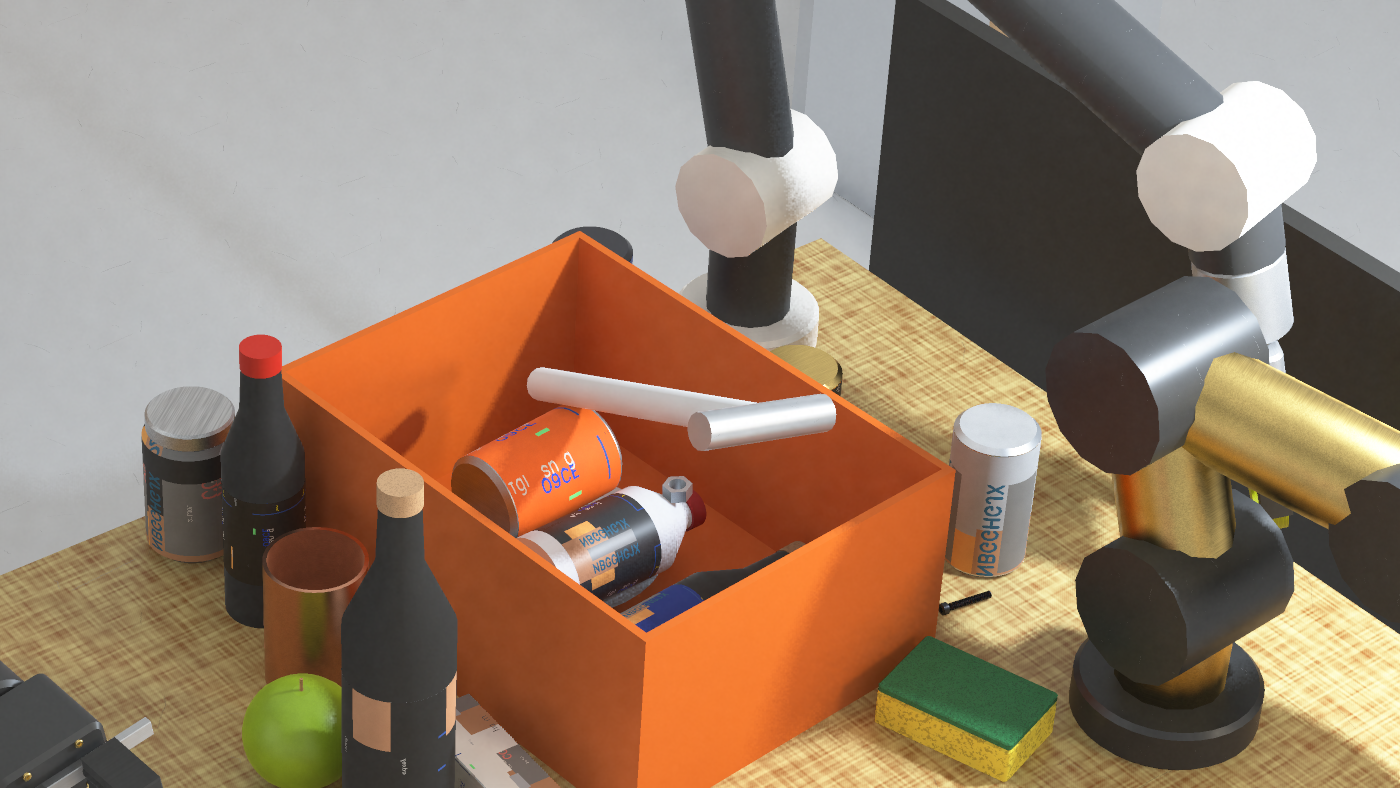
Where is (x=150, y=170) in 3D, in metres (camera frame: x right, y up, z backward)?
(-0.671, 0.273, -4.247)

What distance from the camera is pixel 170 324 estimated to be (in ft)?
13.064

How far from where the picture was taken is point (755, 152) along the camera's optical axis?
2.754 meters

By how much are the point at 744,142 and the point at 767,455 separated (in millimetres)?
279

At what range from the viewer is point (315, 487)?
2540 millimetres

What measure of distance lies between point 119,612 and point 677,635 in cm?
47.6

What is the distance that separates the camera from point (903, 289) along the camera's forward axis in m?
3.080

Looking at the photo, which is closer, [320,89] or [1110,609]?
[1110,609]

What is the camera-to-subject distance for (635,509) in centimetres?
254.5

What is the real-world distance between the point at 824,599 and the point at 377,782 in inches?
13.55

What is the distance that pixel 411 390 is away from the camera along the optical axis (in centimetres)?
263.4

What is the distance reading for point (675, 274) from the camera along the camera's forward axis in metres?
4.124

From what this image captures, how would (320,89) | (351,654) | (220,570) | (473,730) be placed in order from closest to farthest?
(351,654) → (473,730) → (220,570) → (320,89)

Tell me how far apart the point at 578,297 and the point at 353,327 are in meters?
1.311

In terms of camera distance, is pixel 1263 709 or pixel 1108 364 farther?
pixel 1263 709

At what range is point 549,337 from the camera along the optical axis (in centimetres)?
272.3

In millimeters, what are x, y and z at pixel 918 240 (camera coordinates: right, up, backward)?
(191, 134, -3039)
